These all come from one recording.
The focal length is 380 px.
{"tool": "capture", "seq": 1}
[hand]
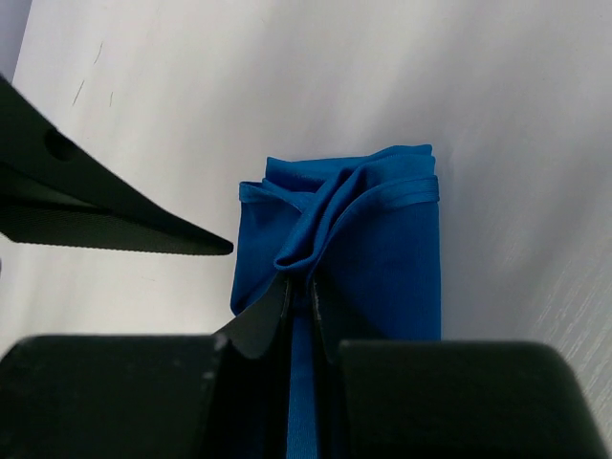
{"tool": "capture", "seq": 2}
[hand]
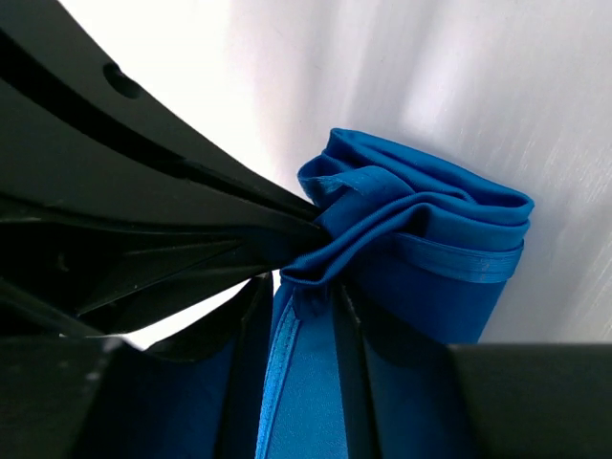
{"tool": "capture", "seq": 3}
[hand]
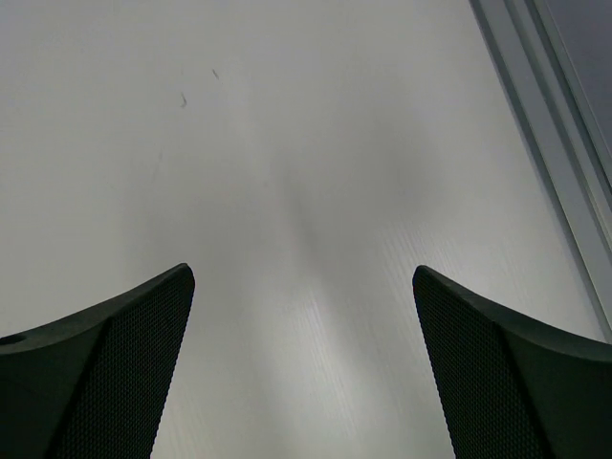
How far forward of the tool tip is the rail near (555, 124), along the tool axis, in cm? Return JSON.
{"estimate_cm": 21.1}
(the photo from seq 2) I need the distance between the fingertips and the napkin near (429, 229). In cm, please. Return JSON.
{"estimate_cm": 6.2}
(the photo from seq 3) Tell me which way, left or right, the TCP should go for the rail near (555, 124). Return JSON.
{"estimate": "right"}
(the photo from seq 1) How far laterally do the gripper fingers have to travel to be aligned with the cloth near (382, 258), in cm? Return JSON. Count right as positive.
{"right_cm": 2.7}
